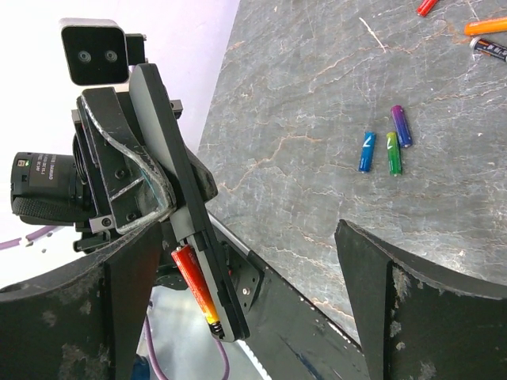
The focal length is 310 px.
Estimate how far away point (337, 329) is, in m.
0.326
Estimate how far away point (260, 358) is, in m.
0.412
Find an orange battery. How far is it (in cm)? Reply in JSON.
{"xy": [185, 257], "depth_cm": 16.1}
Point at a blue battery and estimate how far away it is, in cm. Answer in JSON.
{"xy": [368, 146], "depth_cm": 32.1}
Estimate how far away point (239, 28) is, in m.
0.612
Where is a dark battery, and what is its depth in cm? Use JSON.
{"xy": [488, 47], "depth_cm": 24.3}
